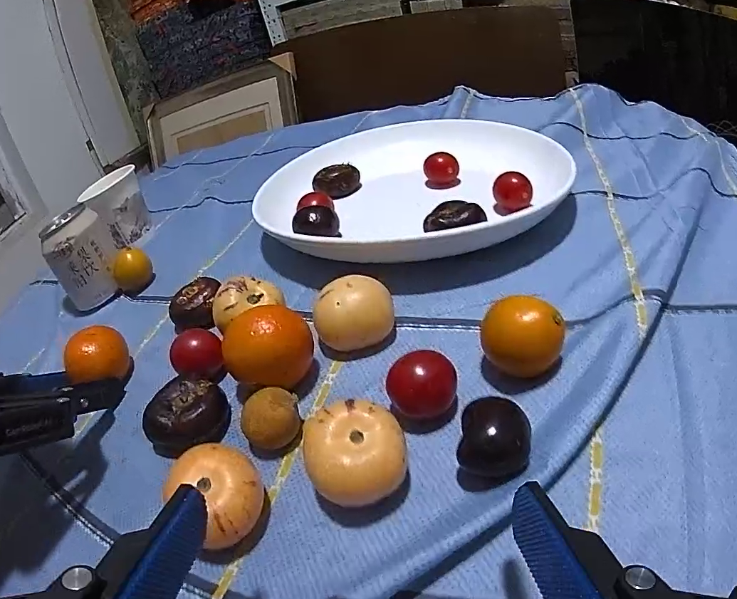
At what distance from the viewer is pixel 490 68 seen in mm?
1141

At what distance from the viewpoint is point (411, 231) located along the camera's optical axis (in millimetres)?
309

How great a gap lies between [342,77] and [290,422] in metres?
1.330

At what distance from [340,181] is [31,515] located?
34.2 centimetres

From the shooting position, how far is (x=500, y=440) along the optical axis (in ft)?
0.479

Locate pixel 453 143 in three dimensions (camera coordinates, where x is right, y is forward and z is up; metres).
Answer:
(0.083, 0.413, 0.157)

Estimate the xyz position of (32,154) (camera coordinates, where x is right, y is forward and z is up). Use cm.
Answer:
(-110.7, 110.0, 54.3)

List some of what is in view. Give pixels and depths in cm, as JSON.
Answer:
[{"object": "plate", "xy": [501, 235], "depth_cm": 25.1}, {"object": "pale round fruit", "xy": [355, 452], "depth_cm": 14.8}]

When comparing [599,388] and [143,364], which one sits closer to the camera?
[599,388]

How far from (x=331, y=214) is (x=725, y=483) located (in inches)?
11.10

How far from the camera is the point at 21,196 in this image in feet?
3.694

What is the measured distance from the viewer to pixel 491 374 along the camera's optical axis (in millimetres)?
201

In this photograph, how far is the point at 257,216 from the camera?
317mm

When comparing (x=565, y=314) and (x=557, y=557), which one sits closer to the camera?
(x=557, y=557)

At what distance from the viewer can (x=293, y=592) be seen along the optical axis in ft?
0.441

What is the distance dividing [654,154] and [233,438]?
0.458 metres

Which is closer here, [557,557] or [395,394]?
[557,557]

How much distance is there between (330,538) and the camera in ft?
0.496
